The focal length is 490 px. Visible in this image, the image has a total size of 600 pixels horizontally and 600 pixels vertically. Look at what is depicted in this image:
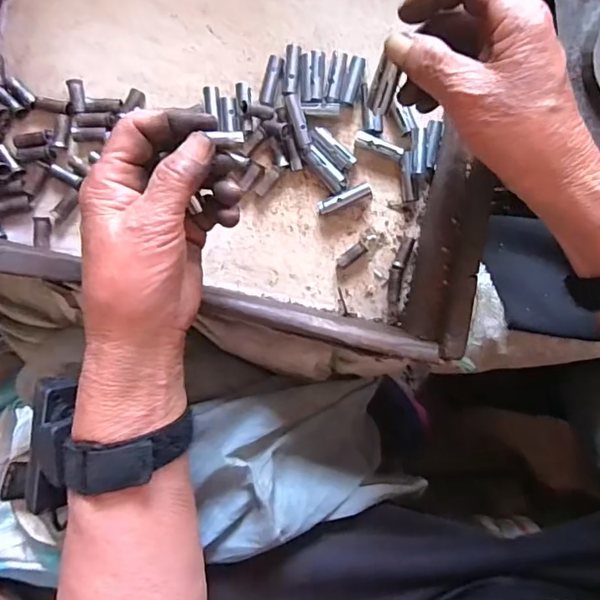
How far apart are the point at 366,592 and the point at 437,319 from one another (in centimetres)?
20.9

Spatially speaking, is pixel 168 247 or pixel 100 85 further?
pixel 100 85

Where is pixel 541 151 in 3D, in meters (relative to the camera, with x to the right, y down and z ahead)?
(0.116, -0.071, 0.220)

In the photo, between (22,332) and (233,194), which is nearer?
(233,194)

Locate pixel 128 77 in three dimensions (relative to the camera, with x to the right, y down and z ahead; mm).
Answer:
(-129, -170, 377)

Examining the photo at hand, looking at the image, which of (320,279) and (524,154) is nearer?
(524,154)

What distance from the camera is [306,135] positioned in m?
0.355

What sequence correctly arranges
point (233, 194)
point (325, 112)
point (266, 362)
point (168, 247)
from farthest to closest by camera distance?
point (266, 362) > point (325, 112) > point (233, 194) > point (168, 247)

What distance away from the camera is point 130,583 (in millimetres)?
276

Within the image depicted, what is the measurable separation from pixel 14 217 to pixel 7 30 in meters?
0.142

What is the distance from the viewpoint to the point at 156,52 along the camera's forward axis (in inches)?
14.87

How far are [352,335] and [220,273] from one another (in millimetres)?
125

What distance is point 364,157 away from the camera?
0.367 m

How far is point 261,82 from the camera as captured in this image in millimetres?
369

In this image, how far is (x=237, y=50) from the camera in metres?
0.372

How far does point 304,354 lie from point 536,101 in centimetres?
24.5

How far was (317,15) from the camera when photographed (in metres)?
0.363

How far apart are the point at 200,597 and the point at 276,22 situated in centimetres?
39.3

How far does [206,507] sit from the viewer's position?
0.357 metres

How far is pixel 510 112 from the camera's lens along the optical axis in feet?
0.715

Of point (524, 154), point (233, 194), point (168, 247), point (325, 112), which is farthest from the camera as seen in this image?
point (325, 112)

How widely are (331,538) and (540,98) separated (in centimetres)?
32.5

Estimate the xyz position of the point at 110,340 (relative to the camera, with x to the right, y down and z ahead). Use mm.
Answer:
(-94, 19, 264)
